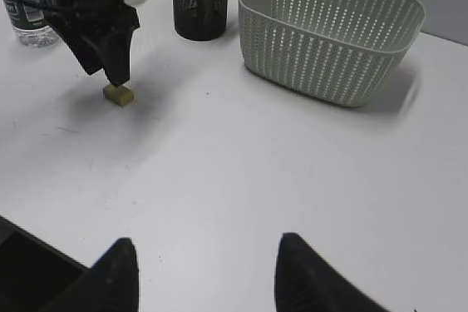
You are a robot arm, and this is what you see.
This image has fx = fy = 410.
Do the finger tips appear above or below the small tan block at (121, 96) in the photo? below
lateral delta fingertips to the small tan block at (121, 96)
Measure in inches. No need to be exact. left by 4 in
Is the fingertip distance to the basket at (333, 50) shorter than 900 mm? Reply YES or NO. YES
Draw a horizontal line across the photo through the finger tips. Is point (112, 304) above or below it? below
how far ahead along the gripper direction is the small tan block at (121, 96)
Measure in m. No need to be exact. 0.39 m
